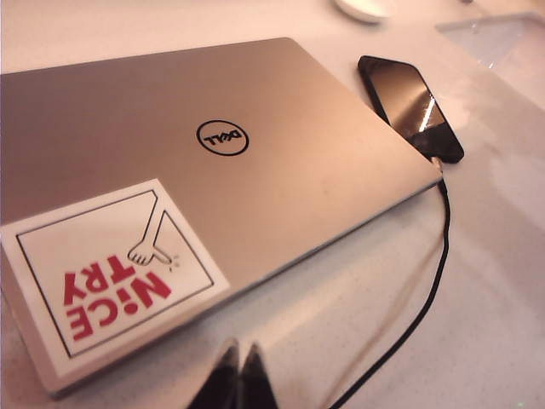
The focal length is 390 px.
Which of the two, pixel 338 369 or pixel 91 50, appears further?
pixel 91 50

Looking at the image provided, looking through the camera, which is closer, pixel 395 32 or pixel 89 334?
pixel 89 334

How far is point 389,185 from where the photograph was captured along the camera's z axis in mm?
315

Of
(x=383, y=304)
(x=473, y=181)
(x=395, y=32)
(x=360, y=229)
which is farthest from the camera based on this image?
(x=395, y=32)

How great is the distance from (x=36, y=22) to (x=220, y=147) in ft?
0.760

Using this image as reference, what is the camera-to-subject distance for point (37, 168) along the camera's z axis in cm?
23.5

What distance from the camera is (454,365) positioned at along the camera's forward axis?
25.2 cm

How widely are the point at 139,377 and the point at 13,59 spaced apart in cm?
28.4

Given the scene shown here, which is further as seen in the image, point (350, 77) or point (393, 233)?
point (350, 77)

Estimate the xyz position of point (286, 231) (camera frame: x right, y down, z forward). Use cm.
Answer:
(0.5, 1.7, 25.6)

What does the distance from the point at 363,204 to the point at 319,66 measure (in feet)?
0.612

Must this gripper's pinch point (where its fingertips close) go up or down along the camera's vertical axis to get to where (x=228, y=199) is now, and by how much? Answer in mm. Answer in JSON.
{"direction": "up", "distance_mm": 42}

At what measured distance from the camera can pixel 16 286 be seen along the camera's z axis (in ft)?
0.621

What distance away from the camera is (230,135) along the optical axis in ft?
0.988

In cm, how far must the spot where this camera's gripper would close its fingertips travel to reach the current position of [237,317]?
14.1

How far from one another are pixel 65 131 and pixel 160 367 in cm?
16.6

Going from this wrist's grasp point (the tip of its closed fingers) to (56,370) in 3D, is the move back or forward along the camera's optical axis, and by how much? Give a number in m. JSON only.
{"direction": "forward", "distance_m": 0.077}

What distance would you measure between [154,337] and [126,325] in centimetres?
1.5

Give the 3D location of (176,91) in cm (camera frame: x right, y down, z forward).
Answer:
(-8.4, -9.3, 31.7)

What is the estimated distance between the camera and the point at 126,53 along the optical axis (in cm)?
36.6

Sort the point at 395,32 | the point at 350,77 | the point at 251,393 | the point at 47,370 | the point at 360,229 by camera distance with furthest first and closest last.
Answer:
the point at 395,32
the point at 350,77
the point at 360,229
the point at 47,370
the point at 251,393

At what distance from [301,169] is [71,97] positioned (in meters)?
0.175

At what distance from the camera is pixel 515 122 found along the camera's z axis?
49.7 centimetres

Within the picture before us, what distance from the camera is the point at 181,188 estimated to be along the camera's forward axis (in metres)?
0.255

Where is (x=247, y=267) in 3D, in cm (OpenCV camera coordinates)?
(-1.9, 3.7, 23.0)

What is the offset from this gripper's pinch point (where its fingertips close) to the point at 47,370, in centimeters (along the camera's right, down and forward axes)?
(-9.3, 3.5, 7.6)

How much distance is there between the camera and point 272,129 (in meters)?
0.321
